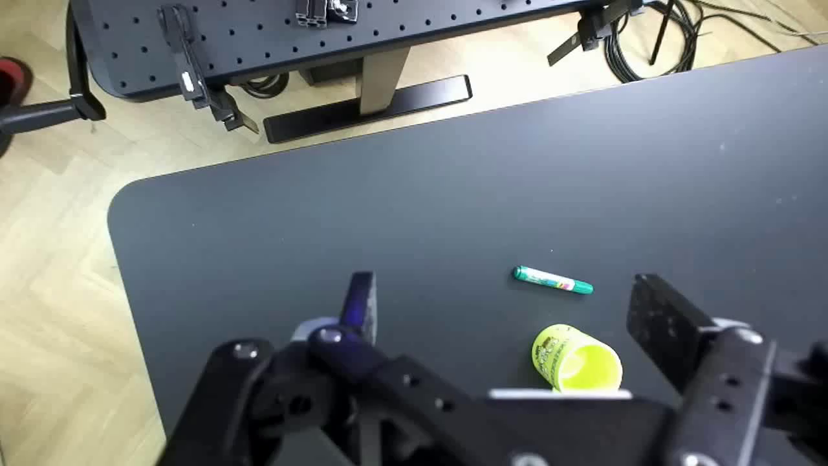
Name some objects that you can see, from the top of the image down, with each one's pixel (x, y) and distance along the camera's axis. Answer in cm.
- green marker: [523, 273]; 66.6 cm
- yellow cup: [570, 360]; 69.8 cm

